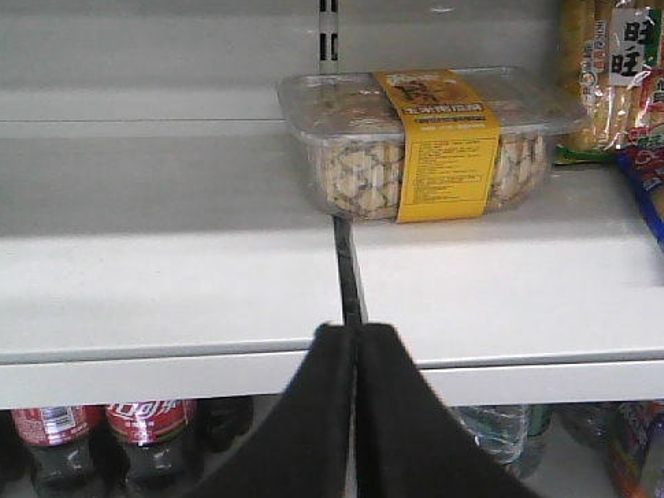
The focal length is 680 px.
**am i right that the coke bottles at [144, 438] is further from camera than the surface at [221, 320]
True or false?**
true

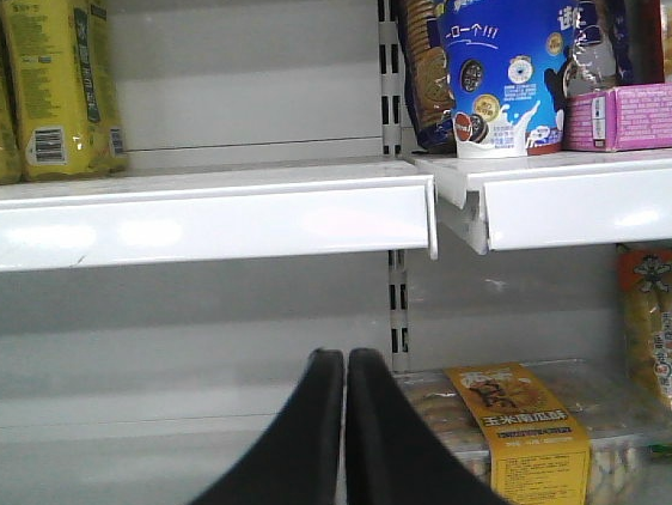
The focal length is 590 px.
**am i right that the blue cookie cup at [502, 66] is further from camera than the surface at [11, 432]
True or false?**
false

